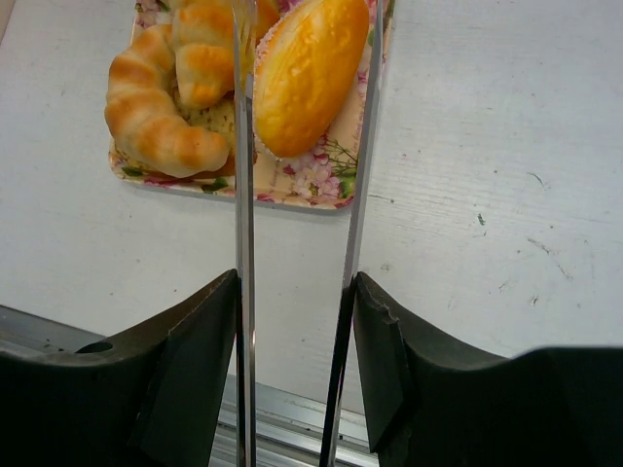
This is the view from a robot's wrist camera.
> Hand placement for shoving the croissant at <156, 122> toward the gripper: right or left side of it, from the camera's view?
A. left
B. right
A
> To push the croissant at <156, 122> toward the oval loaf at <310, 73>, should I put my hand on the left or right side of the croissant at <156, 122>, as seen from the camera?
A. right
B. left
B
